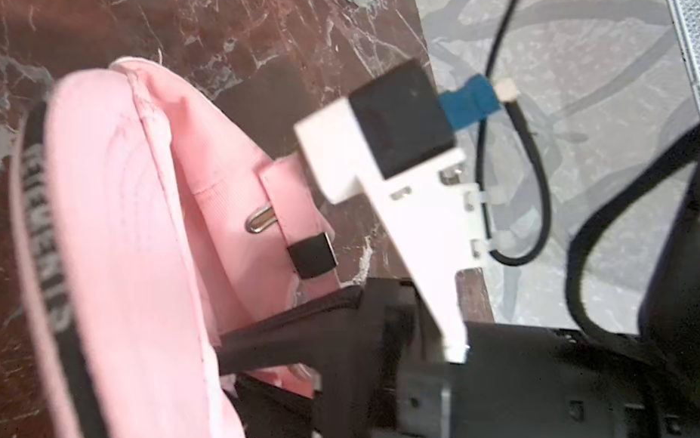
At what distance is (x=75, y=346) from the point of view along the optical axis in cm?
5.3

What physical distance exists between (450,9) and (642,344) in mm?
625

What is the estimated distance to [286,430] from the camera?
188mm

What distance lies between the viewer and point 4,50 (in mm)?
172

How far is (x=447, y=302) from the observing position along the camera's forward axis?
0.168m

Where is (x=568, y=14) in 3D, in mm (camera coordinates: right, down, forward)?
(232, -218, 680)

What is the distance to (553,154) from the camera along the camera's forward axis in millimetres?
694

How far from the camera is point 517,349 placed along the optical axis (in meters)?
0.186

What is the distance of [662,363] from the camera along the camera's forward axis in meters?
0.167

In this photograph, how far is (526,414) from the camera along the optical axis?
174 millimetres

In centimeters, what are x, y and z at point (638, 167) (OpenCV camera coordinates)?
(29.3, -5.2, 66.6)

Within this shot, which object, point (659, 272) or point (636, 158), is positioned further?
point (636, 158)

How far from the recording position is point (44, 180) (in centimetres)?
6.0

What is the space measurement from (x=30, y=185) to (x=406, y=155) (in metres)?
0.123

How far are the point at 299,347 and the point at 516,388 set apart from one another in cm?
6.6

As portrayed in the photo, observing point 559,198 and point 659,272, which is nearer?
point 659,272

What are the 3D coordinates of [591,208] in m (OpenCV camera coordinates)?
(0.257, -0.011, 0.683)

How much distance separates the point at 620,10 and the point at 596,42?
3.5cm

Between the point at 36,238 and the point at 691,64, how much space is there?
65.0 centimetres

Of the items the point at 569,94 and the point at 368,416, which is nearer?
the point at 368,416

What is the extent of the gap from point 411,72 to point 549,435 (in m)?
0.108
